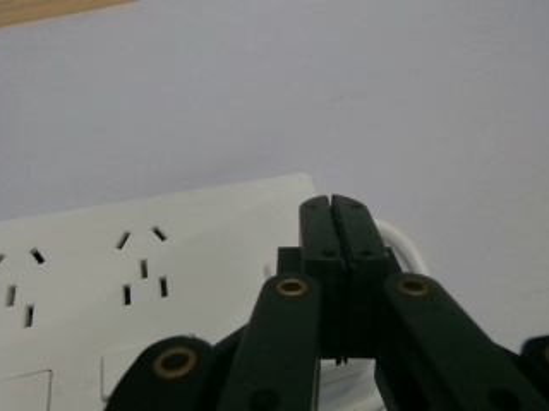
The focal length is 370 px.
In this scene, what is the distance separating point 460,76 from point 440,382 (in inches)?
11.04

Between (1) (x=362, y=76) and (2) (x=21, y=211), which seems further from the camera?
(1) (x=362, y=76)

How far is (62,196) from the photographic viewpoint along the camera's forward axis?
0.624 ft

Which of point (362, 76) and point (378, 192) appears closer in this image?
point (378, 192)

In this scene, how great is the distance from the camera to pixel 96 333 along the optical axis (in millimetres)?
126

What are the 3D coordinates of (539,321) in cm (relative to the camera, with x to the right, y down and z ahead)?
(12.1, 5.3, 16.2)

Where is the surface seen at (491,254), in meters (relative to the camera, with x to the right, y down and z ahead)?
(0.110, 0.025, 0.182)

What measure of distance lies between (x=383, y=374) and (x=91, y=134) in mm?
205

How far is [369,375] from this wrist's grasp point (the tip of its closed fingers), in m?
0.062

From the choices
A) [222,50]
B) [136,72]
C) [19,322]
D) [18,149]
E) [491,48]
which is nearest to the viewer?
[19,322]

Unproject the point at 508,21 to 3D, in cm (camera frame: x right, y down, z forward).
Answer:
(21.6, -17.0, 33.0)

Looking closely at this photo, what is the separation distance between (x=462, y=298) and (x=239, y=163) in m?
0.132

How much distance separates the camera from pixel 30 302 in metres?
0.132

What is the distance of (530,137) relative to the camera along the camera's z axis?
236 mm

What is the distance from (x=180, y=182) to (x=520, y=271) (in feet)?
0.584

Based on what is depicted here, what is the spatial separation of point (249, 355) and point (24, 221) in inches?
5.28

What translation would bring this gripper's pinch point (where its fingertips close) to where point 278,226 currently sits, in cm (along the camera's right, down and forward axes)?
(-1.3, 0.1, 4.3)

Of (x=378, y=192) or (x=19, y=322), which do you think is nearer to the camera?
(x=19, y=322)

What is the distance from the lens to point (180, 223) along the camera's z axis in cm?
15.4

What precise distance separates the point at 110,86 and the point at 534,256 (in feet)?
0.871

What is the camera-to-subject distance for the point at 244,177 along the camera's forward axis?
0.203 metres

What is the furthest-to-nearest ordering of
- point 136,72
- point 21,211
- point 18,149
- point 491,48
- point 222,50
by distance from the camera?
point 491,48
point 222,50
point 136,72
point 18,149
point 21,211

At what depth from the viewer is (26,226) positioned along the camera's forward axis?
5.87 inches

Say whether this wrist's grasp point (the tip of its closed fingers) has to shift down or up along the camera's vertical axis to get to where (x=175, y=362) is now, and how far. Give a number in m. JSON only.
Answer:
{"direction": "down", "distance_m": 0.017}

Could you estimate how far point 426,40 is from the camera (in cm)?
30.0

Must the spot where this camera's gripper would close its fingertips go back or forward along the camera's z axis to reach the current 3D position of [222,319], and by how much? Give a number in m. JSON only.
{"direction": "forward", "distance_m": 0.018}

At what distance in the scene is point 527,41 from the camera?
1.022ft
